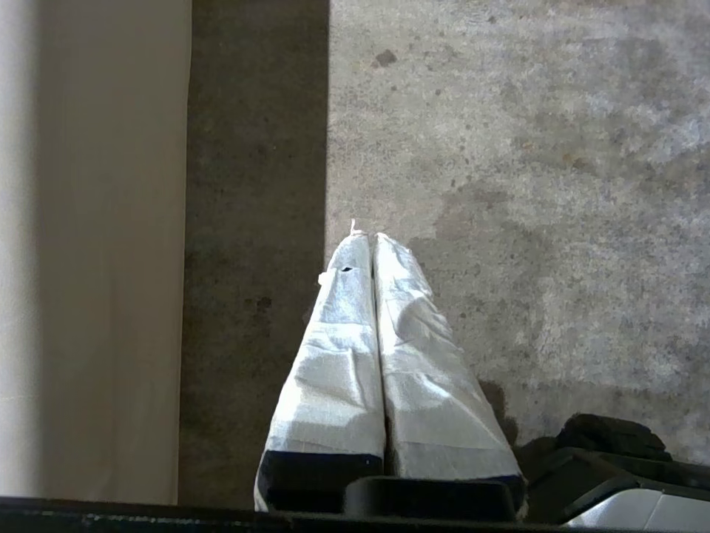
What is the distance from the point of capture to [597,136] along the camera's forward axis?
2.001ft

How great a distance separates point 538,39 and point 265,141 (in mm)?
359

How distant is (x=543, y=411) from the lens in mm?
600

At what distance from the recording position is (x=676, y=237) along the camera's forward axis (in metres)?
0.62

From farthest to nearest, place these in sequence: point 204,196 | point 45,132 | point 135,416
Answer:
point 204,196 > point 135,416 > point 45,132

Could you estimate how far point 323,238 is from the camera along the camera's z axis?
0.58m

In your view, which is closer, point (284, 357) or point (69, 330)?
point (69, 330)

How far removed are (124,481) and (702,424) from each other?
671 millimetres

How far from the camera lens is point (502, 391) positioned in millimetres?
596

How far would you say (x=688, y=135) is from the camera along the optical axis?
2.032 feet

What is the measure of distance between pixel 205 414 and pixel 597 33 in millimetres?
669

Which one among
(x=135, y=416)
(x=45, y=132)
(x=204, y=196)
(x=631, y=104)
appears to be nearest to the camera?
(x=45, y=132)

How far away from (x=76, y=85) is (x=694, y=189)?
2.248 ft

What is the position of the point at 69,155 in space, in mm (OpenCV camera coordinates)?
(-110, -42, 177)

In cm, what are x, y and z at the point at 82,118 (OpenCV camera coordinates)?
(-11.1, -6.0, 18.8)

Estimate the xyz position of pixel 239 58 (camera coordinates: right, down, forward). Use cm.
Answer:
(-14.1, -25.0, 57.3)

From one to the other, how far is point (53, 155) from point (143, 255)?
0.382 feet

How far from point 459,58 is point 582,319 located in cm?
35.4

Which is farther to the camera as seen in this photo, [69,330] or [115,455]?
[115,455]

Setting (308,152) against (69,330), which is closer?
(69,330)

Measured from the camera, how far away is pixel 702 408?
2.021ft

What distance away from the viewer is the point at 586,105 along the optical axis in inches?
23.99

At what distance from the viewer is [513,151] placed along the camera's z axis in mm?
601
